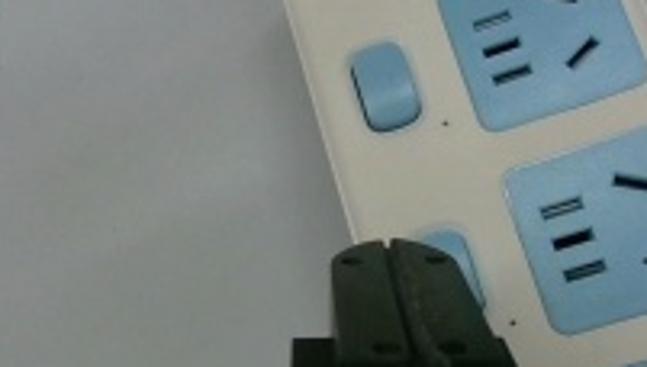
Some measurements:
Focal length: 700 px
**Question:** I'm wondering how far the blue switch at (x=381, y=85) is from the power strip at (x=616, y=236). [cm]
**Answer:** Close to 5.5 cm.

**Question:** I'm wondering how far the surface at (x=638, y=333) is from the surface at (x=85, y=120). [cm]
**Answer:** Close to 14.9 cm.

**Question:** I'm wondering how far the surface at (x=75, y=140) is from the surface at (x=568, y=91). [cm]
**Answer:** Close to 12.9 cm.

**Question:** I'm wondering how far the surface at (x=114, y=249) is from the surface at (x=117, y=255). [cm]
**Answer:** Close to 0.2 cm.

**Question:** i need the depth for the blue switch at (x=381, y=85)
[cm]
**Answer:** About 14.7 cm.

**Question:** From where this photo was taken, how far away is the surface at (x=568, y=91)? [cm]
**Answer:** Roughly 14.0 cm from the viewpoint.

**Question:** Camera-to-surface at (x=85, y=120) range? [cm]
**Answer:** The surface at (x=85, y=120) sits about 19.6 cm away.

**Question:** Can you tell me which is farther away, the power strip at (x=616, y=236) or the surface at (x=114, y=249)?
**Answer:** That would be the surface at (x=114, y=249).

